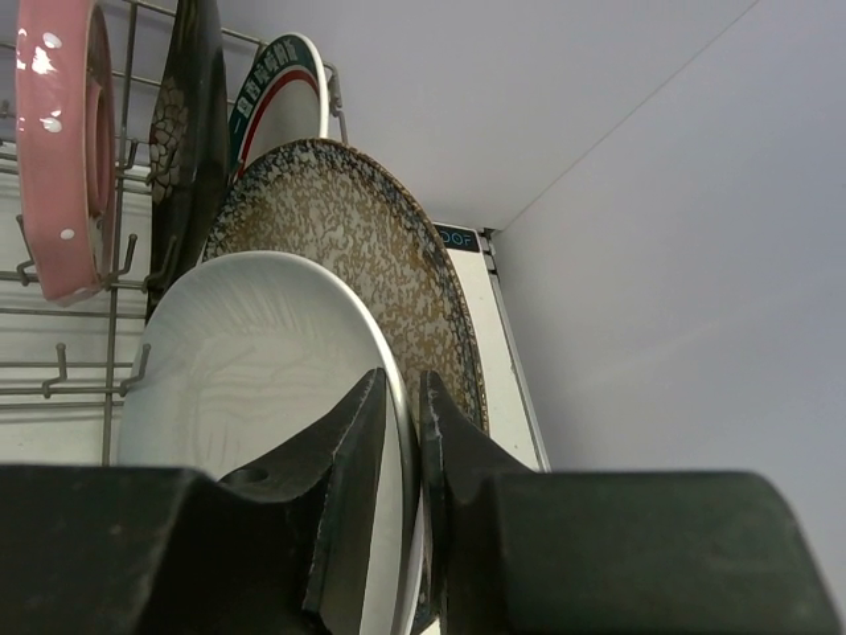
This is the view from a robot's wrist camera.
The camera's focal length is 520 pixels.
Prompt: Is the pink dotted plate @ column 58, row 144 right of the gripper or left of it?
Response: left

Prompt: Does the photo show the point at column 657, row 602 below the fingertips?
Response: yes

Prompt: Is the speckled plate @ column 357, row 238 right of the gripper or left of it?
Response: left

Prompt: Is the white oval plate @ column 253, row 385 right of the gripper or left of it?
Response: left

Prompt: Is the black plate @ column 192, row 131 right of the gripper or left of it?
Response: left

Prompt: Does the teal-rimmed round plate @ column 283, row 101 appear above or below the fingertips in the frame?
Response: above

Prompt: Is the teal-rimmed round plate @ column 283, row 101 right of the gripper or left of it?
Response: left

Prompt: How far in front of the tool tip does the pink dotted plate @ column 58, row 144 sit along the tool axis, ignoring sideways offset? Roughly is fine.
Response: 5 in

